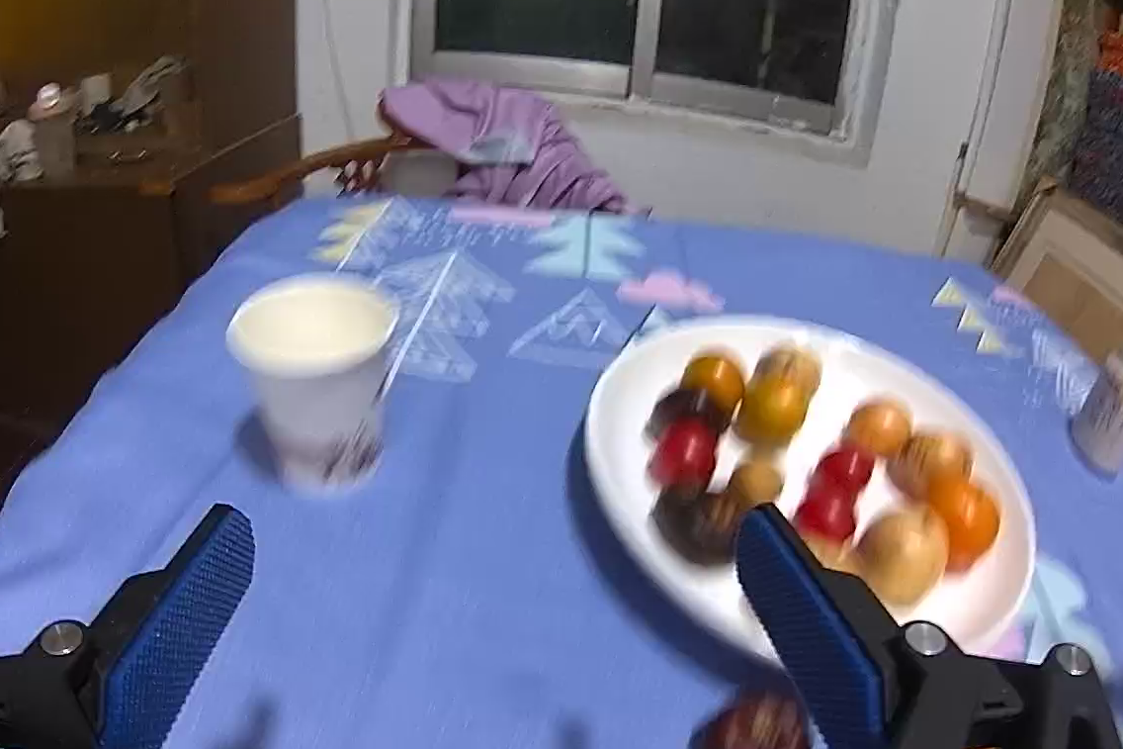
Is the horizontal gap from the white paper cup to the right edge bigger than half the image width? yes
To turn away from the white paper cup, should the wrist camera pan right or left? right
